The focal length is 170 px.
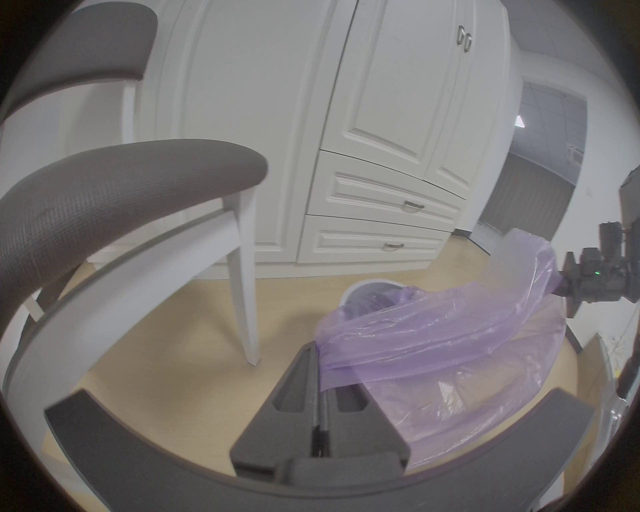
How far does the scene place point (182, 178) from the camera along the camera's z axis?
68 mm

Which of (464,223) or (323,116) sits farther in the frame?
(464,223)

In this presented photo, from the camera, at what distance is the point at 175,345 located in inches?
13.09

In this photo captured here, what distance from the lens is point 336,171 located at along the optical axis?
0.44 metres

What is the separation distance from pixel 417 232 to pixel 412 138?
391 mm

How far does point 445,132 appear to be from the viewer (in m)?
0.43

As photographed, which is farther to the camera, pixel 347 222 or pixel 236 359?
pixel 347 222

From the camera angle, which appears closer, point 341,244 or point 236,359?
point 236,359

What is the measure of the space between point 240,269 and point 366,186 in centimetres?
44.6

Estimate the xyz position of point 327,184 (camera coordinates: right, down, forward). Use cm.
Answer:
(2.3, -20.0, 45.6)

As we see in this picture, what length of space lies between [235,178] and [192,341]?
0.46m

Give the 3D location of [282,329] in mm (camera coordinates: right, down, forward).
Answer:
(-105, 207, 465)

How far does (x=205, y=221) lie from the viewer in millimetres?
121

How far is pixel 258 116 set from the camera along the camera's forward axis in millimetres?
304

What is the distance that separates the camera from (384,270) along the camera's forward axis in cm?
79.4

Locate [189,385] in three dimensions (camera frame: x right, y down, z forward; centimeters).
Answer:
(-29.5, 29.0, 27.3)

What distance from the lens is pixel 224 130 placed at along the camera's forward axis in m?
0.30

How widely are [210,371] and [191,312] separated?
0.19m

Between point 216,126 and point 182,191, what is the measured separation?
371 millimetres

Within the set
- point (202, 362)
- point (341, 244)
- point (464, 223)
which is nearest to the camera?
point (202, 362)

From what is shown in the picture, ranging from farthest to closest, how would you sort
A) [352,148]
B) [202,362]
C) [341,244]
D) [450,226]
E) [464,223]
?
1. [464,223]
2. [450,226]
3. [341,244]
4. [352,148]
5. [202,362]

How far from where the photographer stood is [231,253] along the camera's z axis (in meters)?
0.18

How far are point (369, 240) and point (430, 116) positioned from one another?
1.593ft
